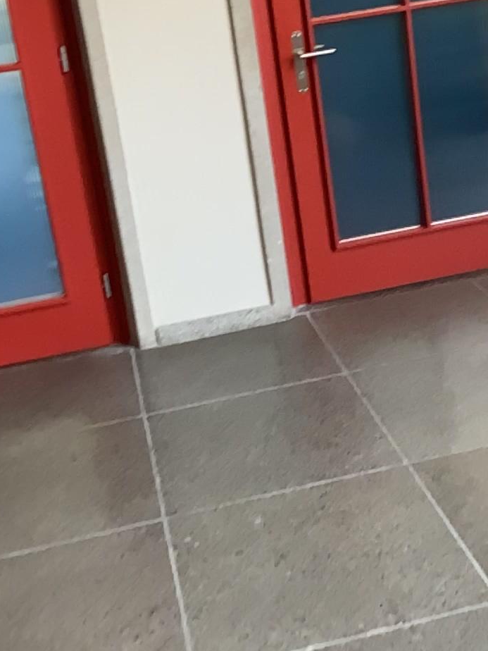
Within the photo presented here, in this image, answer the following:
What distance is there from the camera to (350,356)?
3.95 meters

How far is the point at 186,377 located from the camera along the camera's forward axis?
3.99 metres

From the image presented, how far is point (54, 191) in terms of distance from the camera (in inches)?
163

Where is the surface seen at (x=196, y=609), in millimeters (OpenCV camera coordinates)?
(-106, 653, 2689)

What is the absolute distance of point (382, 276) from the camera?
447 centimetres

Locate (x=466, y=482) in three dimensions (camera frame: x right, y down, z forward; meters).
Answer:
(0.60, 0.42, 3.03)

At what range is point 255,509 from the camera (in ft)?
10.1

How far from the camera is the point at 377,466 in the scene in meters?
3.18

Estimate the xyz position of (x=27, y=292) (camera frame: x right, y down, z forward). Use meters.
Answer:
(-0.80, -0.13, 4.26)

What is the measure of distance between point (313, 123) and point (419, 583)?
6.82 ft

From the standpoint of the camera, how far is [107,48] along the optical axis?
3.92 metres

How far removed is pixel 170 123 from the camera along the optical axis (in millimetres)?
4062

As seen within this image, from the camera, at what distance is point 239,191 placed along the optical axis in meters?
4.20
